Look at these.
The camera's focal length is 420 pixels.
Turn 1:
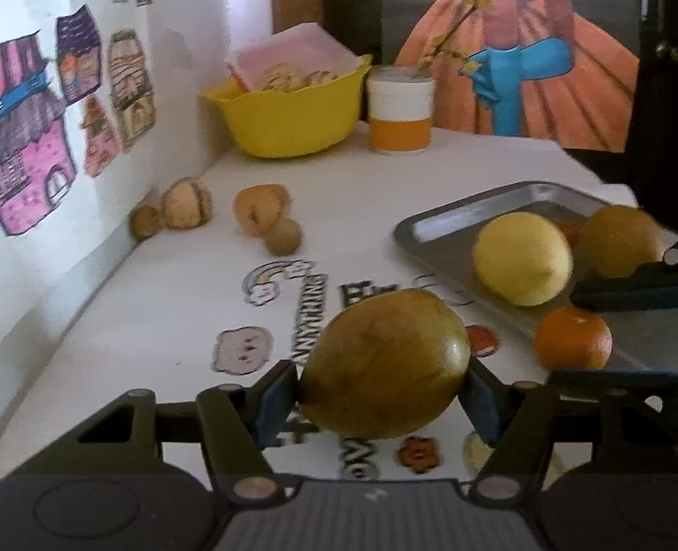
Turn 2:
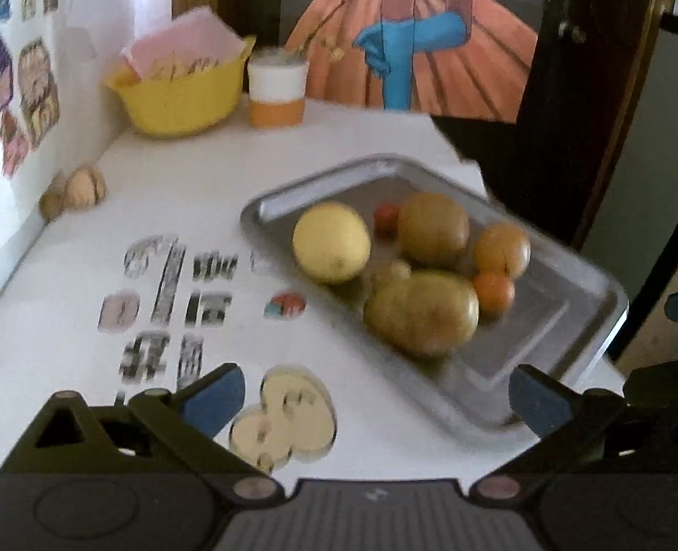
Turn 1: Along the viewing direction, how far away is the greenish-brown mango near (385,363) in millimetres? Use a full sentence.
The camera is separated from the greenish-brown mango near (385,363) by 129 mm.

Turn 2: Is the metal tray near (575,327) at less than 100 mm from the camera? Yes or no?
no

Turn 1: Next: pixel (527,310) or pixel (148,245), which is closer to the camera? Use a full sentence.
From the camera's viewpoint, the closer of pixel (527,310) and pixel (148,245) is pixel (527,310).

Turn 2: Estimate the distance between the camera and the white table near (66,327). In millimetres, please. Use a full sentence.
In camera coordinates, the white table near (66,327) has a depth of 257 mm.

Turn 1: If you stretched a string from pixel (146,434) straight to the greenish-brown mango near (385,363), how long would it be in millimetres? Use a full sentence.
Measured in 3D, the distance from pixel (146,434) to the greenish-brown mango near (385,363) is 77 mm.

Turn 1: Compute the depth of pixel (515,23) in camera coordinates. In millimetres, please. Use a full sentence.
Relative to the camera, pixel (515,23) sits at a depth of 669 mm.

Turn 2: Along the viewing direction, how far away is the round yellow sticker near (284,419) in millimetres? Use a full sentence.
The distance from the camera to the round yellow sticker near (284,419) is 223 mm.

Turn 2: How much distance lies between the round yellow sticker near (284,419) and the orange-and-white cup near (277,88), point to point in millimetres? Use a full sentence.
Measured in 3D, the distance from the round yellow sticker near (284,419) to the orange-and-white cup near (277,88) is 427 mm.

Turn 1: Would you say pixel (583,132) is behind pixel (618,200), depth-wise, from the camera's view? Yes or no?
yes

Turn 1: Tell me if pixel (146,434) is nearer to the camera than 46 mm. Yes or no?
no

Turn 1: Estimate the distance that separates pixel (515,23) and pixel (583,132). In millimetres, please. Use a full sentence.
The straight-line distance between pixel (515,23) and pixel (583,132) is 297 mm.

